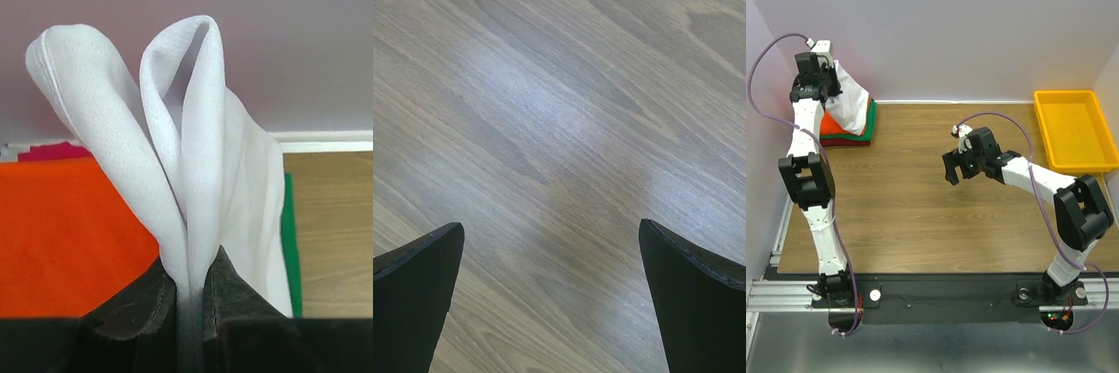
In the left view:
> From the camera, how far is the dark red t-shirt located at <53, 151>? [inches]
15.4 inches
> Seen from the camera, which is farther off, pixel <294, 3> or the folded orange t-shirt located at <53, 231>?
the folded orange t-shirt located at <53, 231>
> Give the depth of the green t-shirt located at <290, 251> relative to the camera. [inches]
12.3 inches
> Estimate the camera's range to the white t-shirt located at <189, 154>. [inches]
4.7 inches
> what is distance of pixel <220, 287> to the camera
[inches]
3.7 inches
